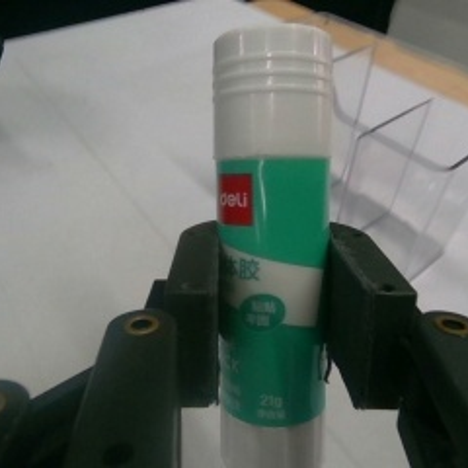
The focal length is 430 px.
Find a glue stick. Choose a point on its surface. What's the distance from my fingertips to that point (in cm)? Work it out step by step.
Where the fingertips would meet: pixel (266, 258), depth ≈ 11.2 cm
Glue stick: pixel (272, 59), depth ≈ 8.4 cm
Forward = object depth − fingertip depth = 8.4 − 11.2 = -2.8 cm
Right of the fingertips ≈ -0.1 cm
Down from the fingertips ≈ -4.1 cm
Total distance = √(forward² + right² + down²) = √((-2.8)² + (-0.1)² + (-4.1)²) = 5.0 cm
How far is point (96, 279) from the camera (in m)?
0.24
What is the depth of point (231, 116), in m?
0.09
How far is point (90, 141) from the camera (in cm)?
33.9
